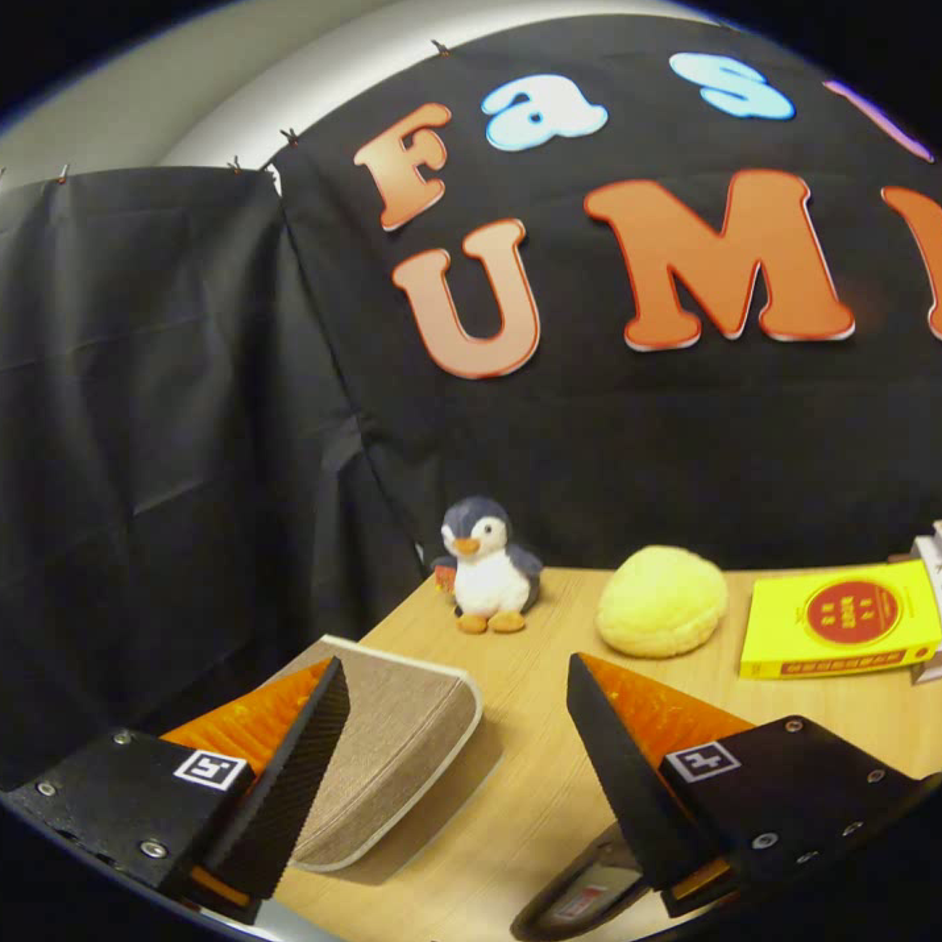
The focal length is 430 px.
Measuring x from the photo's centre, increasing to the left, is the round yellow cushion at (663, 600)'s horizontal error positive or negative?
Negative.
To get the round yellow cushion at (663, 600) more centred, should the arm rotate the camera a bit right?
Yes.
